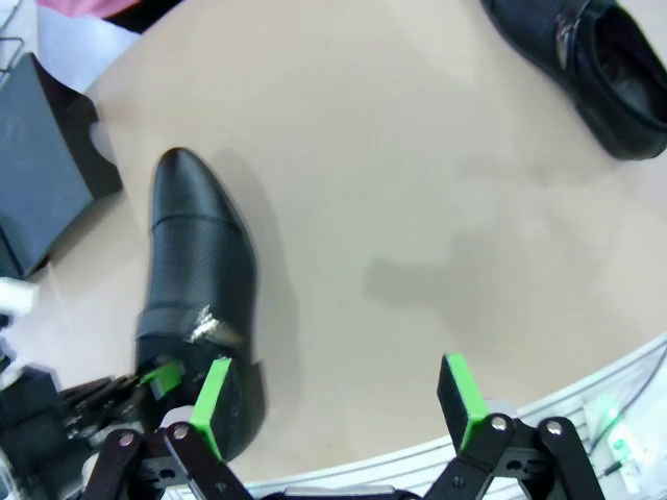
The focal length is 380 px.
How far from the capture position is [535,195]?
1.008ft

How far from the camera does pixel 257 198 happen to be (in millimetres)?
378

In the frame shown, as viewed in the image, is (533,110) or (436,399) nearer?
(533,110)

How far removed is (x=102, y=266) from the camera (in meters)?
0.448

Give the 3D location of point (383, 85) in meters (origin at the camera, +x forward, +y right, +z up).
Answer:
(0.333, 0.047, 0.164)

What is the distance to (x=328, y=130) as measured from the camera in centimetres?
35.1

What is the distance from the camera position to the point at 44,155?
36.0 centimetres

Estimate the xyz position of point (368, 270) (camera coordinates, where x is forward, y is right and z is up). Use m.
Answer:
(0.355, 0.033, -0.012)

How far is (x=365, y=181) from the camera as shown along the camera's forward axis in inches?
13.68

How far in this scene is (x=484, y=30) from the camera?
0.985ft

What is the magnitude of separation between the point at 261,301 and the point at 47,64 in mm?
2503

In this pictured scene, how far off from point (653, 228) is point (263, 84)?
16.78 inches

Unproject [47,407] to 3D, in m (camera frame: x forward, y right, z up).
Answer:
(0.170, -0.175, -0.092)

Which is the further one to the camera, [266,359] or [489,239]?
[266,359]

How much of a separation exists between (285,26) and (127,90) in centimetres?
23.0

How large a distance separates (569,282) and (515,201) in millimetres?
93

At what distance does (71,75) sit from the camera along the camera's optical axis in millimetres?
1589

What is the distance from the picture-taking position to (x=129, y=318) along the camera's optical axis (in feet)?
1.450

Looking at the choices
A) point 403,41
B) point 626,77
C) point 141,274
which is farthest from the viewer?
point 141,274

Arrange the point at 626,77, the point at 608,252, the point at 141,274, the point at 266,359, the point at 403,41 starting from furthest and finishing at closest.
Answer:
the point at 141,274 → the point at 266,359 → the point at 403,41 → the point at 608,252 → the point at 626,77

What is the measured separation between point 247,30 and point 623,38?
1.243 ft

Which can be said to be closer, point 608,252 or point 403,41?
point 608,252

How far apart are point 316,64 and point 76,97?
0.332m
